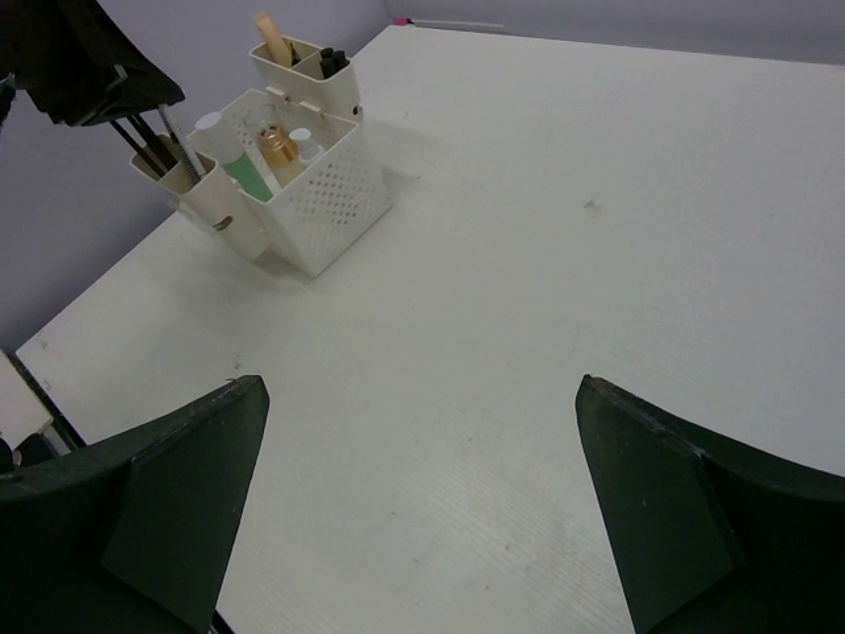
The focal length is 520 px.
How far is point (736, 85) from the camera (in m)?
0.514
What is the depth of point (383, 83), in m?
0.717
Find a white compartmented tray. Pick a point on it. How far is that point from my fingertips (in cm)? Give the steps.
Where the fingertips would meet: pixel (418, 388), depth ~ 14.9 cm
White compartmented tray: pixel (336, 95), depth ~ 48.7 cm
Forward = object depth - fingertip depth = 48.7 - 14.9 = 33.8 cm
Right of the fingertips ~ -7.7 cm
Down from the fingertips ~ -22.7 cm
Straight-line distance = sqrt(forward**2 + right**2 + down**2) = sqrt(33.8**2 + (-7.7)**2 + (-22.7)**2) = 41.4 cm
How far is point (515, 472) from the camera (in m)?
0.348
